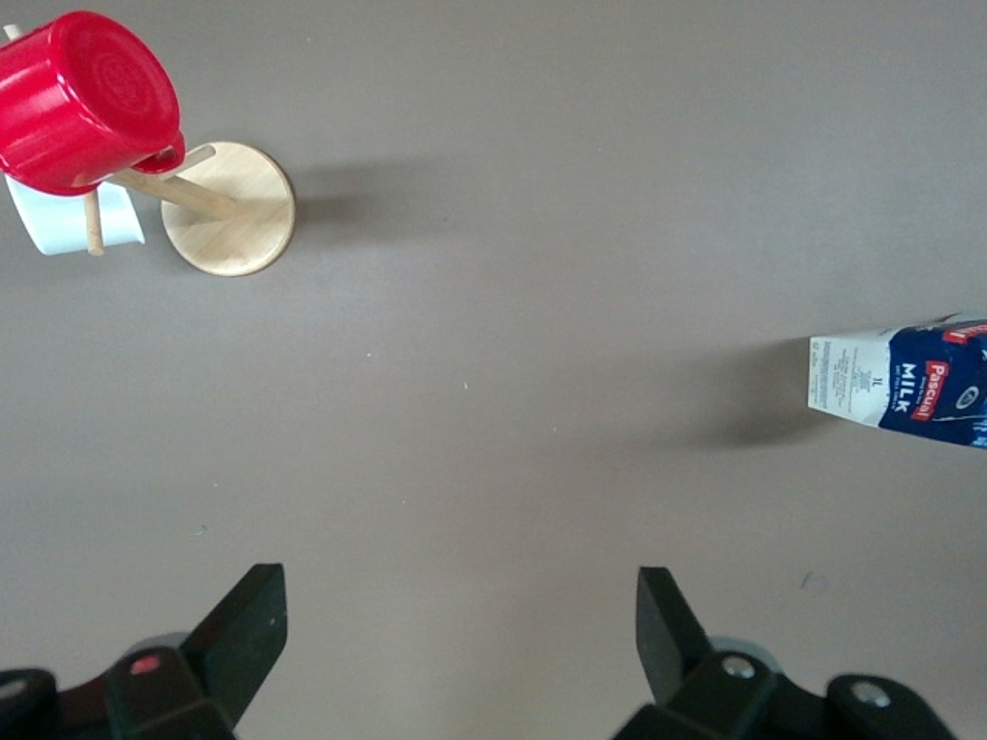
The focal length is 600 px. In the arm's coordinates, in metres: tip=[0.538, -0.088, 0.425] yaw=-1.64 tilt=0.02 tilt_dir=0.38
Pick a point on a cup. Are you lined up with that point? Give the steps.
Cup: at (87, 96)
Where the gripper would land: (491, 407)
Error right in the image ≈ -0.180 m
Error up in the image ≈ 0.189 m
Image right, in the arm's axes = (cos(yaw), sin(yaw)) = (cos(-1.64), sin(-1.64)) = (-0.069, -0.998)
Image up, in the arm's axes = (-sin(yaw), cos(yaw)) = (0.998, -0.069)
Move = error right · image right + error up · image up = -0.180 · (-0.069, -0.998) + 0.189 · (0.998, -0.069) = (0.201, 0.167) m
Target = tip + move = (0.538, -0.088) + (0.201, 0.167) = (0.739, 0.079) m
Length of the move = √(0.201² + 0.167²) = 0.261 m
Lined up (within 0.02 m)? 0.261 ≥ 0.02, so no
